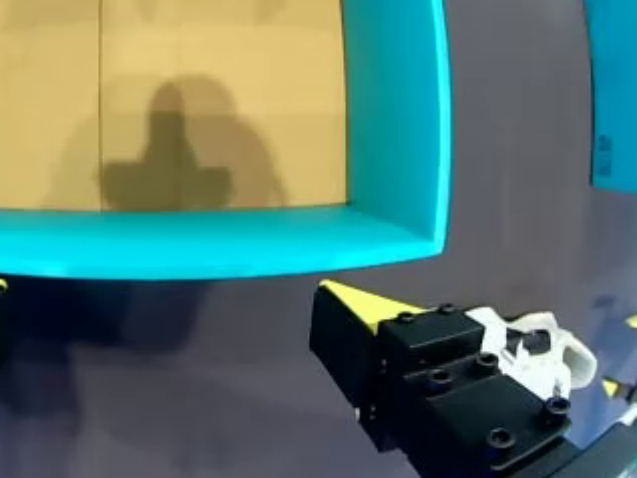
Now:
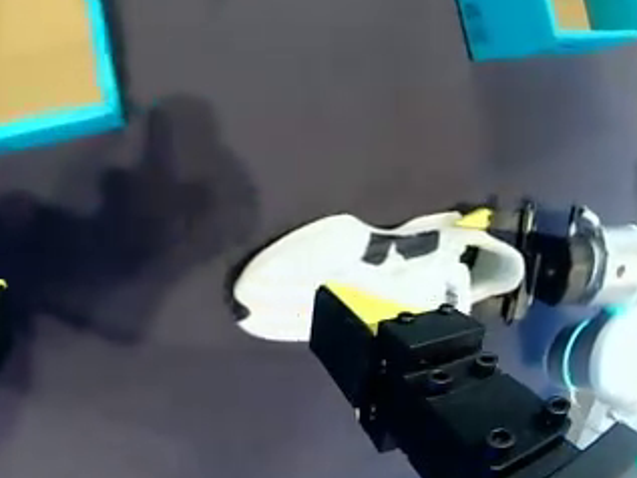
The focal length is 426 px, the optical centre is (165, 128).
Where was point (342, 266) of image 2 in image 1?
hidden
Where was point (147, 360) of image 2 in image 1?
[295, 426]
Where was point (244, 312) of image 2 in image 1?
hidden
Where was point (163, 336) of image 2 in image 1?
[318, 406]
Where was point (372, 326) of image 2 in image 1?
on the gripper
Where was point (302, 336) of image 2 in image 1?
hidden
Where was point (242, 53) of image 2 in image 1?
[454, 156]
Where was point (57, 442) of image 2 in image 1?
out of view
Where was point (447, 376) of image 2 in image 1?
on the gripper
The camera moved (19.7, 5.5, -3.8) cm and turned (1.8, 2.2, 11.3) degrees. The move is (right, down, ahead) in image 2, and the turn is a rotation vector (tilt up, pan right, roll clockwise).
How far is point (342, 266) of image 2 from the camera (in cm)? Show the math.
In image 1: hidden, so can't triangulate
Estimated depth ≈ 33.1 cm
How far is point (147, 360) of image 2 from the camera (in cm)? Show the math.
In image 1: (295, 426)
Lens distortion: too large to triangulate
Estimated depth ≈ 37.9 cm
